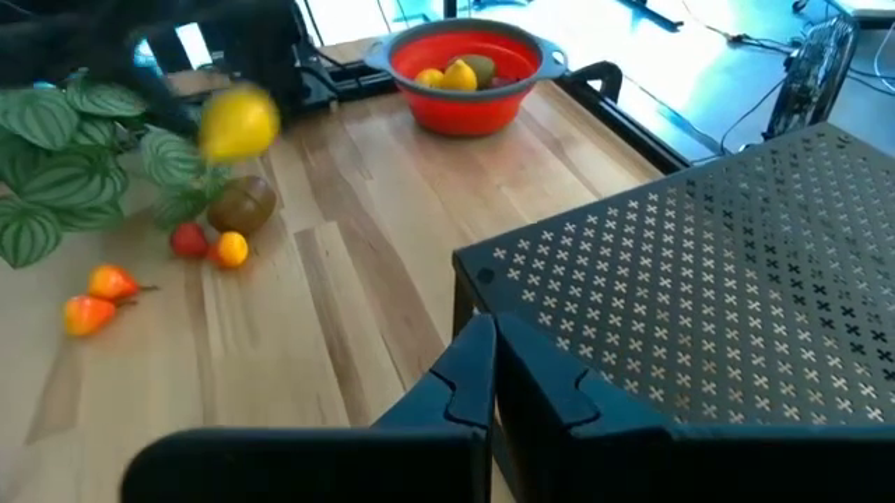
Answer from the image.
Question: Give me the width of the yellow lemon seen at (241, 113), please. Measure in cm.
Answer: 4.9 centimetres

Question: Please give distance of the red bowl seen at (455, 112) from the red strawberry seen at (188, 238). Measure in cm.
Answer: 30.7 centimetres

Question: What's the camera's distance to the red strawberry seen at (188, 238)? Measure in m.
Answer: 0.427 metres

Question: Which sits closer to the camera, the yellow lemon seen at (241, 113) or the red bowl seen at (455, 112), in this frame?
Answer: the yellow lemon

